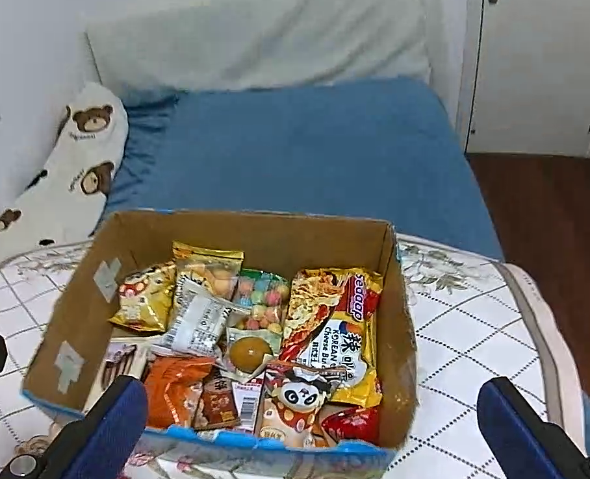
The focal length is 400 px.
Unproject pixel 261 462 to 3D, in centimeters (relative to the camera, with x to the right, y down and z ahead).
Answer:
(-2.8, 17.8, 28.6)

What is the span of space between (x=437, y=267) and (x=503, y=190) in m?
1.389

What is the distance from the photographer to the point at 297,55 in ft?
5.100

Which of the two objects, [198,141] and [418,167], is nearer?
[418,167]

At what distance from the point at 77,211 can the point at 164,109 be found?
64.4 centimetres

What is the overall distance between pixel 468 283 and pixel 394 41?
134.6 centimetres

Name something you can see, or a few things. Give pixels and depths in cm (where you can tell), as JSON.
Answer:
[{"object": "round jelly cup", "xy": [247, 352], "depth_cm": 40.3}, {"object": "panda pack", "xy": [298, 405], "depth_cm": 33.8}, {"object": "blue cover", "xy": [301, 156], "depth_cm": 126.1}, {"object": "open cardboard box", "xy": [80, 305], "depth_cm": 39.0}, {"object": "table", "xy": [477, 376]}, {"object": "orange pack", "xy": [175, 386], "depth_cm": 34.1}]

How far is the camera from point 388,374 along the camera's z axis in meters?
0.359

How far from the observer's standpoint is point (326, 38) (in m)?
1.506

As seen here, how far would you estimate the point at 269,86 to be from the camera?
5.426ft

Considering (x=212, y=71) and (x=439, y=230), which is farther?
(x=212, y=71)

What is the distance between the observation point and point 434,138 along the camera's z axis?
1.272 m

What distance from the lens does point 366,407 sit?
357 millimetres

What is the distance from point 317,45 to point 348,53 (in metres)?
0.133

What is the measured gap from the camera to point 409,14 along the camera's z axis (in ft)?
4.632

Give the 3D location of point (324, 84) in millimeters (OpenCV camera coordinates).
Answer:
(121, -661, 1623)

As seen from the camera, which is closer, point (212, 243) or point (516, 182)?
point (212, 243)

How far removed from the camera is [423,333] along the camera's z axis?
42.4 centimetres
